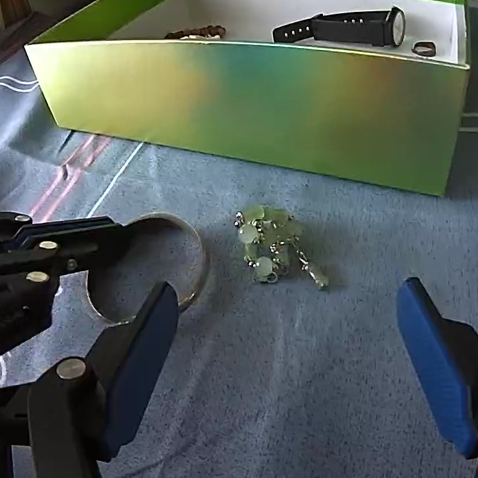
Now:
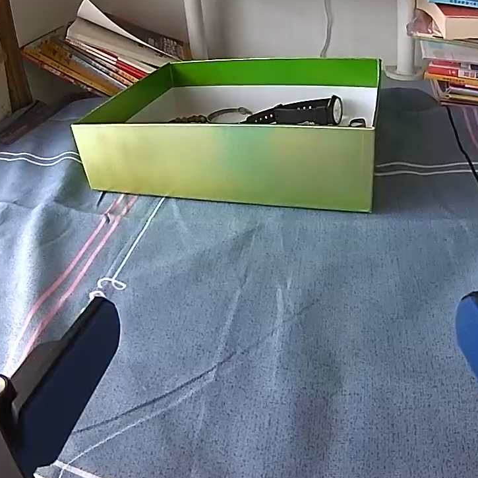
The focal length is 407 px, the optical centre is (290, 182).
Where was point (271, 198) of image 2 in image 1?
[290, 158]
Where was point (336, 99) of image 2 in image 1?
[398, 12]
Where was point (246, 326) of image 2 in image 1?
[217, 396]
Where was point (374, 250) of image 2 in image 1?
[444, 268]
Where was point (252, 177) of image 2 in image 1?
[261, 125]
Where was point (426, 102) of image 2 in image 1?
out of view
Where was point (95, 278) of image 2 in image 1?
hidden
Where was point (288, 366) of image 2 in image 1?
out of view
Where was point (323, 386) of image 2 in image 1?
out of view
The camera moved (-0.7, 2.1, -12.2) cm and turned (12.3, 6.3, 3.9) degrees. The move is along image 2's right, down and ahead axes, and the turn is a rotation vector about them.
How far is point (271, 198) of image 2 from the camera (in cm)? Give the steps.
Same point in image 1: (290, 158)
Lens distortion: small
Without the rotation = (290, 158) rotated by (-12.3, -6.3, -3.9) degrees = (246, 248)
Parallax in y = 248 − 198 = 50 px
Pixels from centre = 248 − 182 = 66 px
Depth = (focal length × move down − pixels from centre × move ahead) ÷ parallax = (407 × 2.1 − 66 × (-12.2)) ÷ 50 = (854.7 − (-805.2)) ÷ 50 = 1659.9 ÷ 50 = 33.2 cm
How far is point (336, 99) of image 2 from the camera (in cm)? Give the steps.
Same point in image 1: (398, 12)
Lens distortion: too large to triangulate
Depth ≈ 45.4 cm
